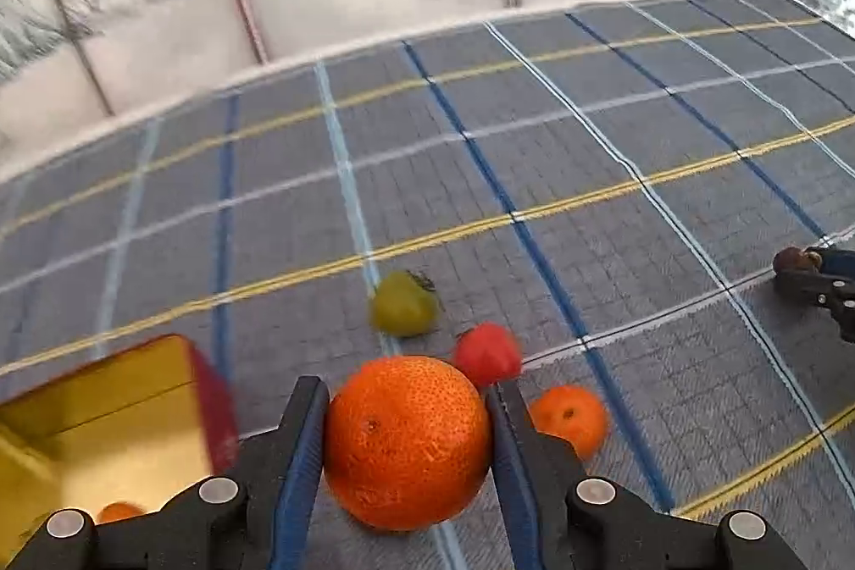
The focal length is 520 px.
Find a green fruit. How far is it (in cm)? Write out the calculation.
Pixel: (403, 307)
Edge pixels: (370, 304), (438, 304)
Size in the image = 438 − 370 = 68 px
Physical size ≈ 3.7 cm
Distance from the camera = focal length × physical size / size in the image = 520 × 3.7 / 68 = 28.3 cm
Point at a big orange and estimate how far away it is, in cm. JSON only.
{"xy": [408, 429], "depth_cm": 9.9}
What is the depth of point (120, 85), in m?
1.030
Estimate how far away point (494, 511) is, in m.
0.222
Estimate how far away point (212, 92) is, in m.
0.585
